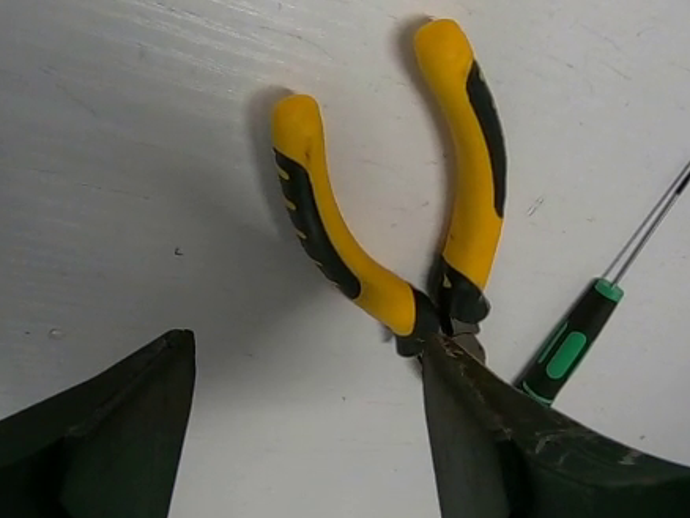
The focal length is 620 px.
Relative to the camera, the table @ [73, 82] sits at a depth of 5.0 inches.
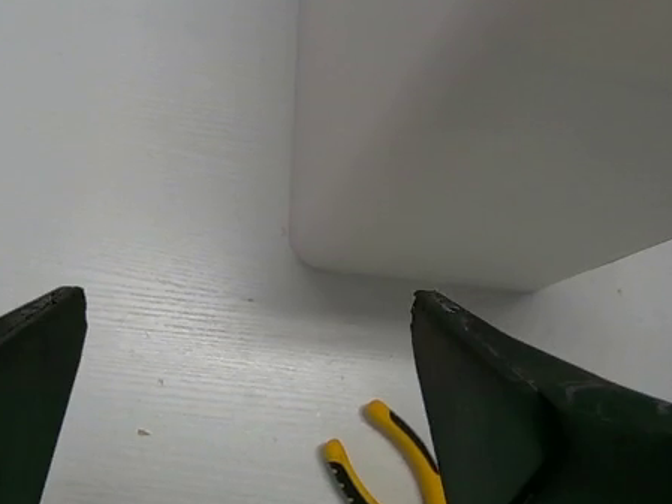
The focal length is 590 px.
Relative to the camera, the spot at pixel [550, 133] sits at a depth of 9.1 inches.
